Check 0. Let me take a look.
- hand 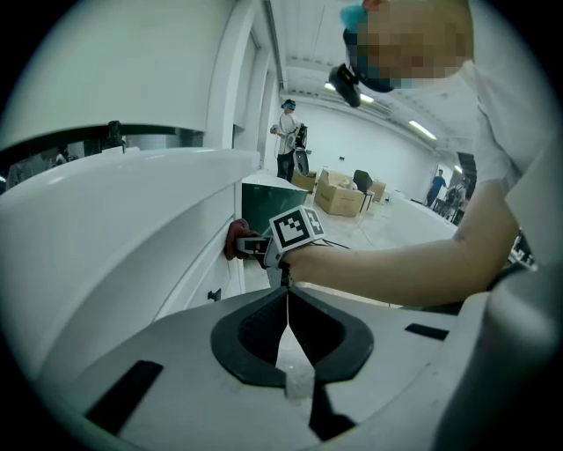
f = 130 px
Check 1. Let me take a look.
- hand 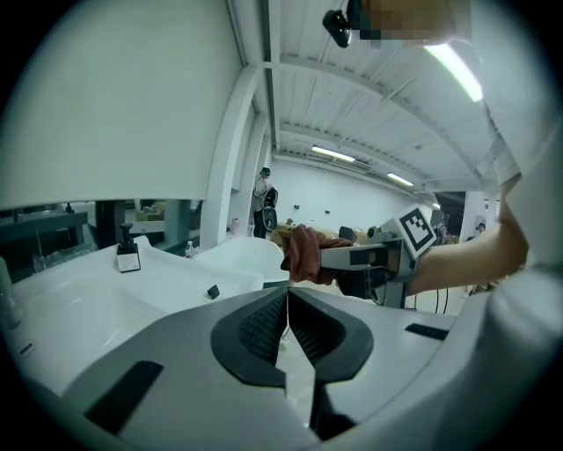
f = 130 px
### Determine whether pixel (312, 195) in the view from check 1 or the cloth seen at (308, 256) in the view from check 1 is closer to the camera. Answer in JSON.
{"result": "cloth seen at (308, 256) in the view from check 1"}

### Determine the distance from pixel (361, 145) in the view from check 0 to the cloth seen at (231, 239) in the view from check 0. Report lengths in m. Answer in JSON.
{"result_m": 4.76}

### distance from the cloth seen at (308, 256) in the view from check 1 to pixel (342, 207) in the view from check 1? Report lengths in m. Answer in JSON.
{"result_m": 4.68}

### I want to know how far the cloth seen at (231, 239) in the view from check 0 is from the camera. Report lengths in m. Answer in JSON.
{"result_m": 0.29}

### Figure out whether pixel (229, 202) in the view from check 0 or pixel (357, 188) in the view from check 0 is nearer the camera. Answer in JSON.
{"result": "pixel (229, 202) in the view from check 0"}

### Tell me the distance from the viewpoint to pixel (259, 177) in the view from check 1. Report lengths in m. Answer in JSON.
{"result_m": 2.70}

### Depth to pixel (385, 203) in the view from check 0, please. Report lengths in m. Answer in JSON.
{"result_m": 3.85}

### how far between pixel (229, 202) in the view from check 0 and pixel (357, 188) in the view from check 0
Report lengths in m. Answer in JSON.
{"result_m": 2.61}

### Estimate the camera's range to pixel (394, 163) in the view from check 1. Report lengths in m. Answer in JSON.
{"result_m": 2.81}

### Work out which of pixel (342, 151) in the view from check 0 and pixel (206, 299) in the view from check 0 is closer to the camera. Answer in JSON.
{"result": "pixel (206, 299) in the view from check 0"}

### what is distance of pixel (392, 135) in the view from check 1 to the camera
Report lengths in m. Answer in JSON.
{"result_m": 1.93}

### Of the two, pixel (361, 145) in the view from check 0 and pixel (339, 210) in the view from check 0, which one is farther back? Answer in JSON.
{"result": "pixel (361, 145) in the view from check 0"}

